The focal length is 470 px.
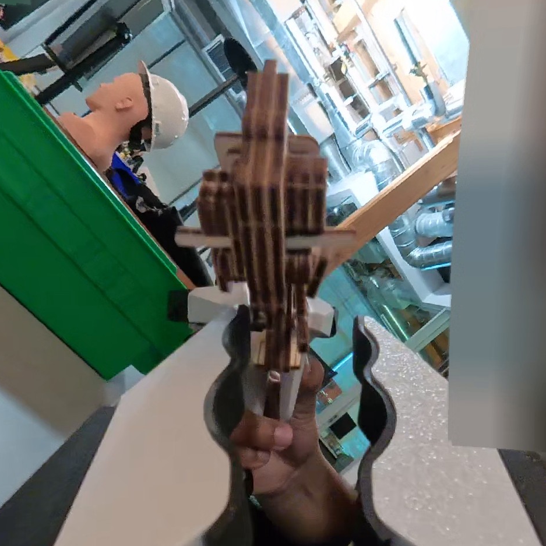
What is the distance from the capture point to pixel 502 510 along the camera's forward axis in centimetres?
6.5

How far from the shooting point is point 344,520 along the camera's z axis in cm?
34.5

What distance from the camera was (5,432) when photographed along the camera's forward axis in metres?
0.222

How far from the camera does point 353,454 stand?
14.781 feet

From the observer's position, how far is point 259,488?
29.7cm

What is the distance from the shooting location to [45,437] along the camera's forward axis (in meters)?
0.246

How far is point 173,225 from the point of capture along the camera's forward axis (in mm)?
1645
